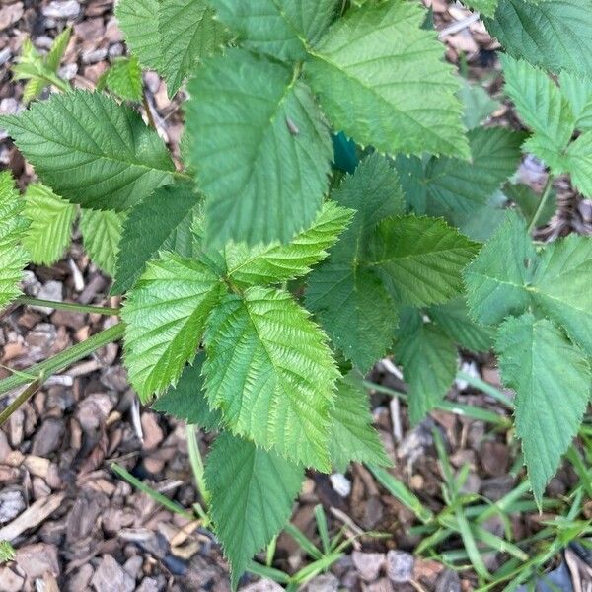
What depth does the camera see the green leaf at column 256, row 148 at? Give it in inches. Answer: I'd estimate 13.2 inches.
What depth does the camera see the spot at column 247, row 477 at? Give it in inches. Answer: I'd estimate 19.1 inches.
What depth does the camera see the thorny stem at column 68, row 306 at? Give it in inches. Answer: I'd estimate 17.5 inches.
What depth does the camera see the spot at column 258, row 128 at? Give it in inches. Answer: I'd estimate 13.3 inches.
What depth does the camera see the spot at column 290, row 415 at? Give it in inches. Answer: I'd estimate 16.1 inches.
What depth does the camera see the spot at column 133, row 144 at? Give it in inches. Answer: I'd estimate 18.0 inches.
